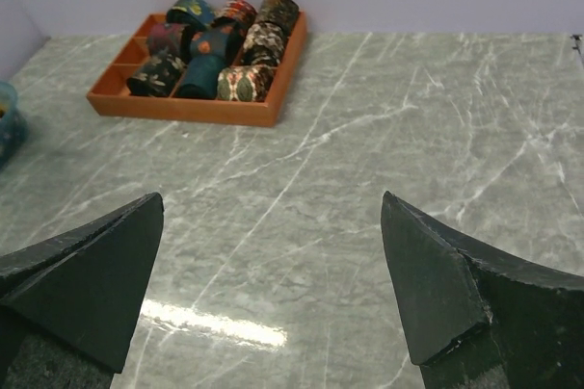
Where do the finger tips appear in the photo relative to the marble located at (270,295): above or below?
Above

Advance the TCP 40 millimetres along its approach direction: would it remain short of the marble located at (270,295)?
Yes

